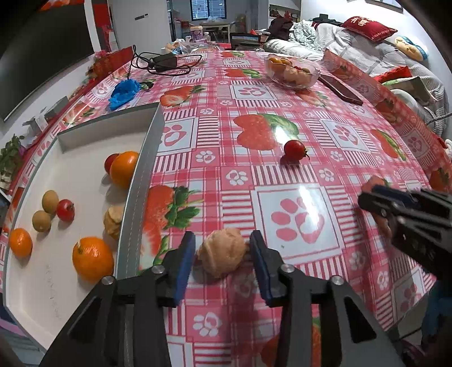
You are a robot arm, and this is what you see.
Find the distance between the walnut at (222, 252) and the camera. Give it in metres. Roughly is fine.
around 0.10 metres

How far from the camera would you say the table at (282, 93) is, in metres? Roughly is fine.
around 0.27 metres

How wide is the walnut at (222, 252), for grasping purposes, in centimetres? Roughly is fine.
around 3 centimetres

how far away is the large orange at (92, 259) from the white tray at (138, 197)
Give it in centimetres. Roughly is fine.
around 6 centimetres

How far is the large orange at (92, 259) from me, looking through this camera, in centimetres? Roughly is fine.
around 9 centimetres

